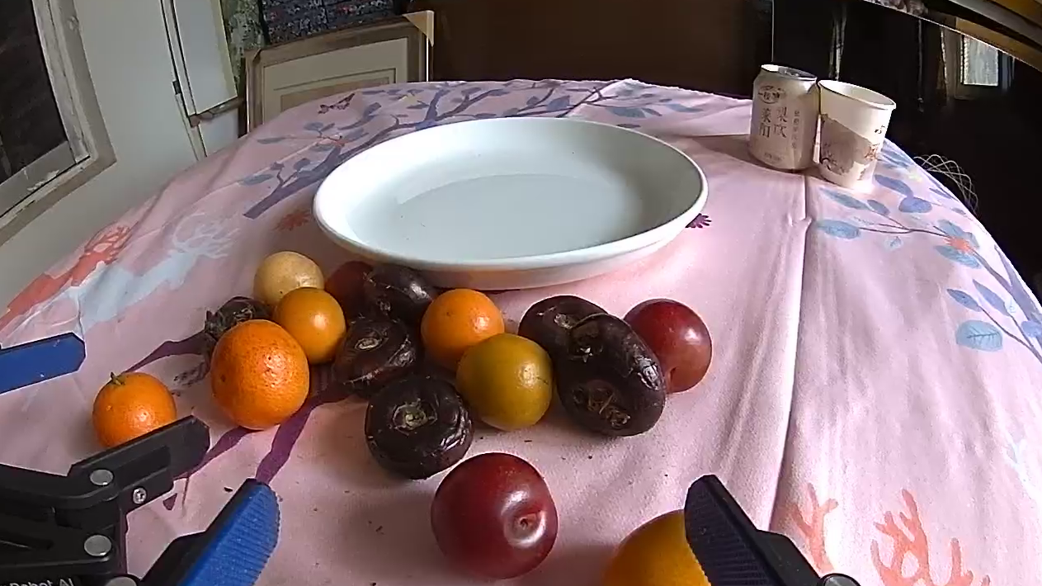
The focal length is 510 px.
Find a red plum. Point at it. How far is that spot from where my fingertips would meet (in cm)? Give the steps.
Where the fingertips would meet: at (488, 480), depth ≈ 12.9 cm
Red plum: at (495, 515), depth ≈ 13.7 cm
Forward = object depth − fingertip depth = 13.7 − 12.9 = 0.8 cm
Right of the fingertips ≈ 0.2 cm
Down from the fingertips ≈ 1.3 cm
Straight-line distance = √(forward² + right² + down²) = √(0.8² + 0.2² + 1.3²) = 1.5 cm
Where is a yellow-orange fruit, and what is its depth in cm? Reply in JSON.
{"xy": [658, 574], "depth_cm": 11.8}
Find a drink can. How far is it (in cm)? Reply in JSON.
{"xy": [784, 115], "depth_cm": 35.3}
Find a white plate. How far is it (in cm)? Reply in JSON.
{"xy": [510, 197], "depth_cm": 35.4}
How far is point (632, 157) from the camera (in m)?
0.367
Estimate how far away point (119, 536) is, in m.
0.095
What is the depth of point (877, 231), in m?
0.283
